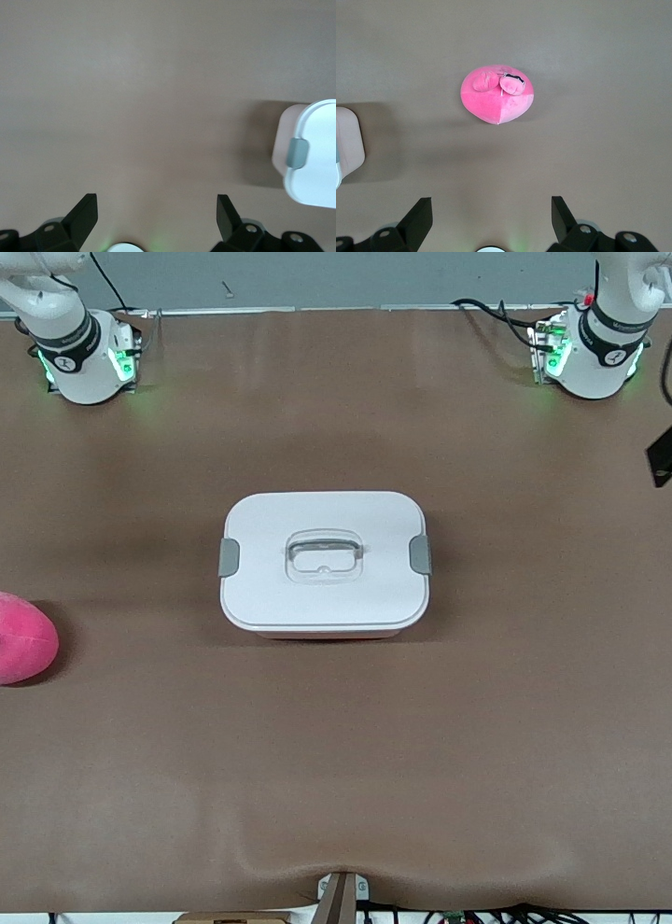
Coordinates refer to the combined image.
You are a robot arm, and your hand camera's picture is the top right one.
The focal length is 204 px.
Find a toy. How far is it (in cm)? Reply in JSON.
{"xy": [498, 94], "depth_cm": 44.5}
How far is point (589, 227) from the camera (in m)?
0.106
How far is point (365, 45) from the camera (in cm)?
57.5
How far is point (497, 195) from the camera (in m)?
0.661
